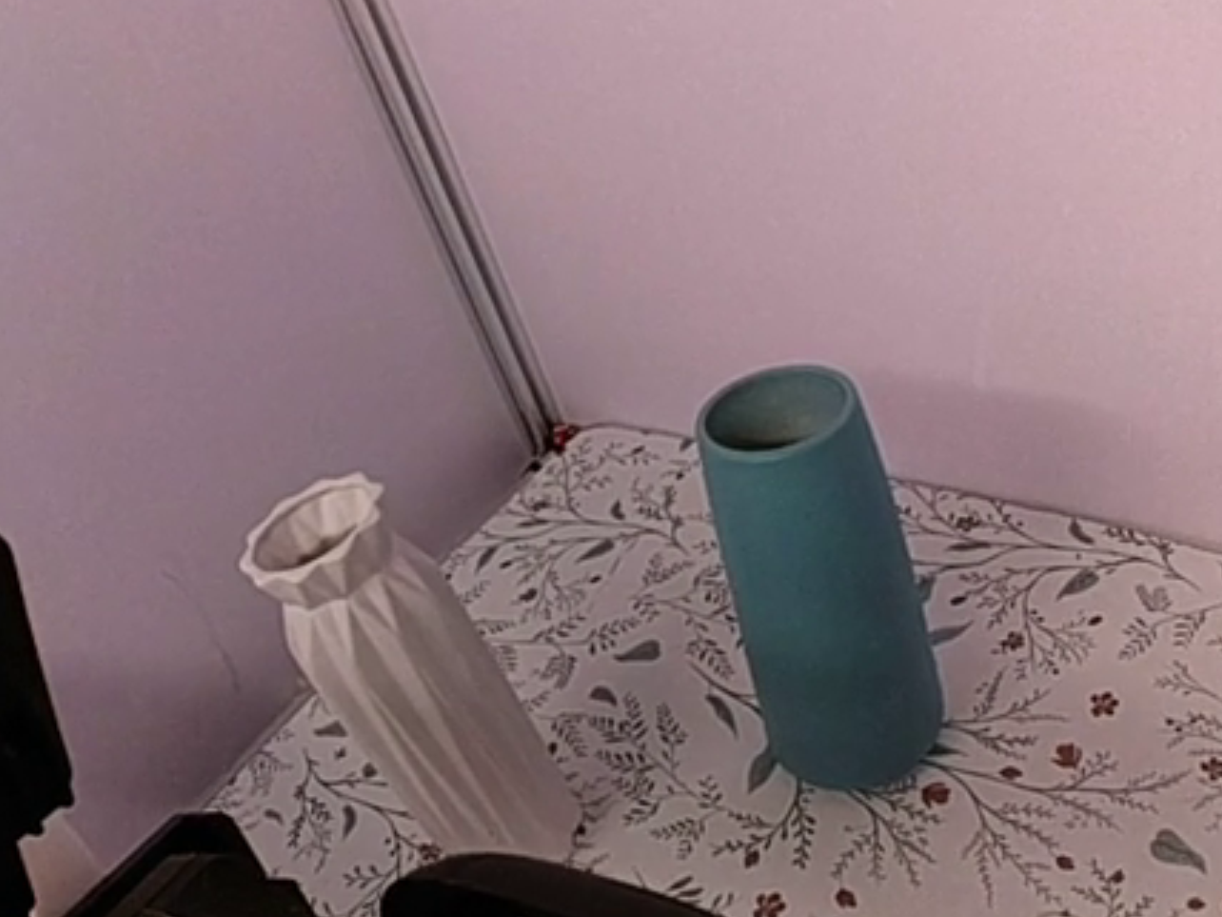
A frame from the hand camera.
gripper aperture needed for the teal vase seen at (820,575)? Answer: 8.4 cm
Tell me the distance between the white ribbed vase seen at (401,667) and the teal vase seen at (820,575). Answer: 18.5 cm
